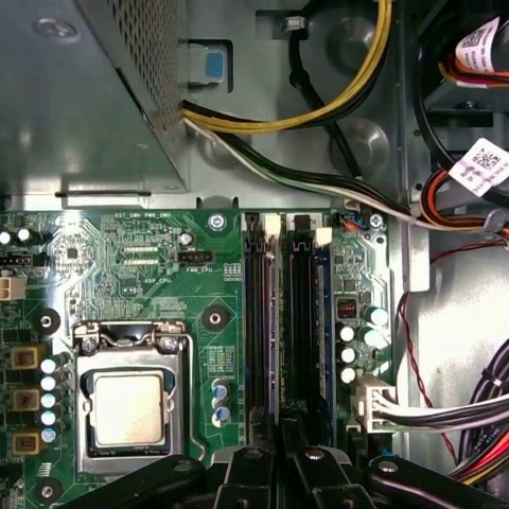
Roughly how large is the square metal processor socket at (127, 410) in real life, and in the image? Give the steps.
Physical span ≈ 3.3 cm
Edges: (125, 372), (129, 447)
Span in the image = √((129 - 125)² + (447 - 372)²) = 75 px
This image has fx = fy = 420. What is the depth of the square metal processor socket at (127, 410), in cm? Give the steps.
Distance = focal length · physical span / span in the image = 420 · 3.3 / 75 = 18.5 cm
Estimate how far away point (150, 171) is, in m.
0.155
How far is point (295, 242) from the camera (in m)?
0.177
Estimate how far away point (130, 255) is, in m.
0.190
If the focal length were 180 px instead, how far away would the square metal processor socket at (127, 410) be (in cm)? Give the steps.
Distance = focal length · physical span / span in the image = 180 · 3.3 / 75 = 7.9 cm
